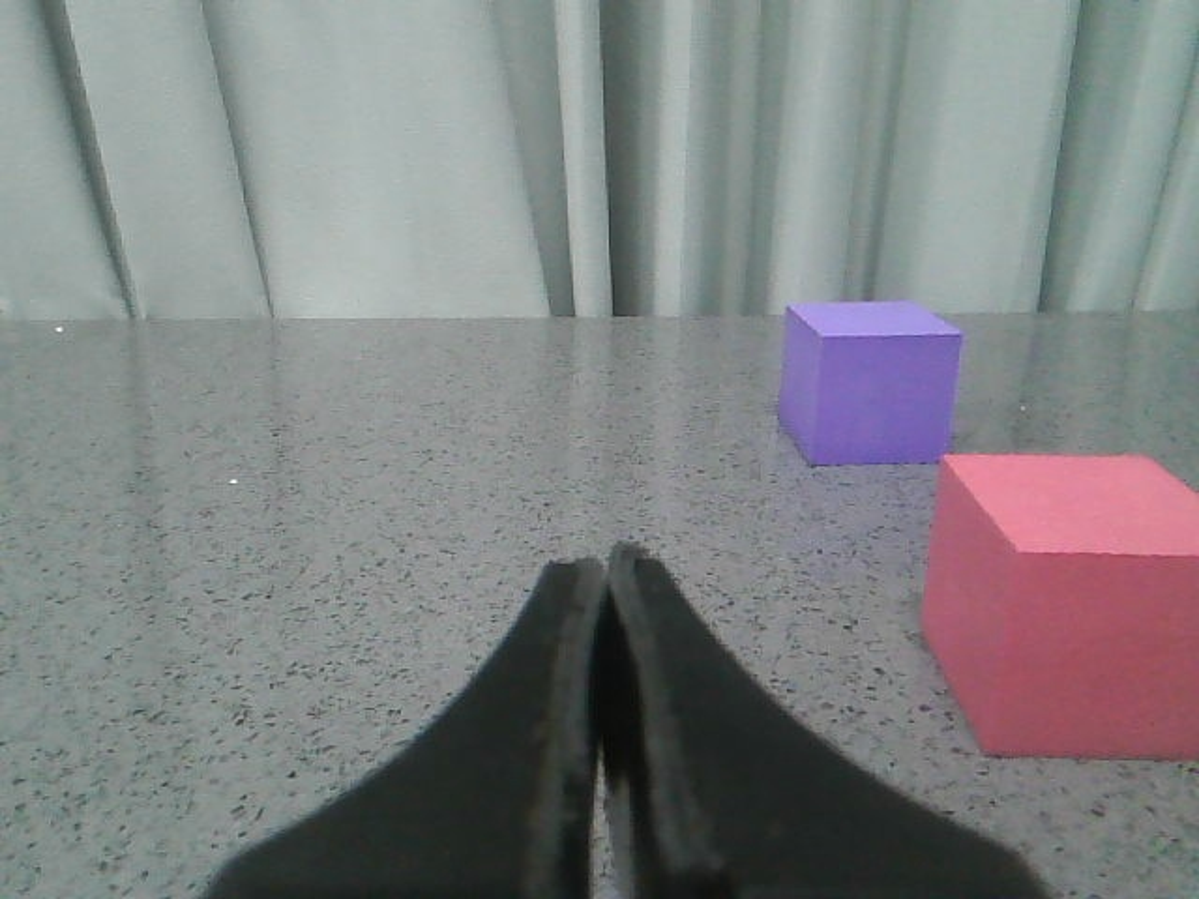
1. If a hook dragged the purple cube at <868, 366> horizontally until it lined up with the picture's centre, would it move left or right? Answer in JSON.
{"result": "left"}
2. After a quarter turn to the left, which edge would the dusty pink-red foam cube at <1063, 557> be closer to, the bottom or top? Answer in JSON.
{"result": "top"}
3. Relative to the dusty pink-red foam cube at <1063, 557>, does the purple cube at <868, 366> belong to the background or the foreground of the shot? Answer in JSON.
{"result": "the background"}
